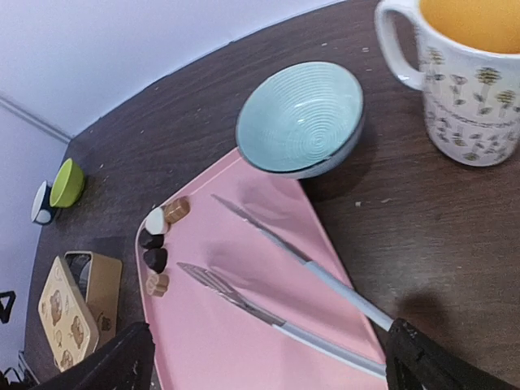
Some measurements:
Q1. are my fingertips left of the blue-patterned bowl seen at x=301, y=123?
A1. yes

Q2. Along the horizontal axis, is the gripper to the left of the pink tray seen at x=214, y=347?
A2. no

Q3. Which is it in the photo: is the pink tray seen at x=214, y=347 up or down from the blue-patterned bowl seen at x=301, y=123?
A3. down

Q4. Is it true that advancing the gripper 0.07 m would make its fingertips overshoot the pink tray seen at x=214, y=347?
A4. no

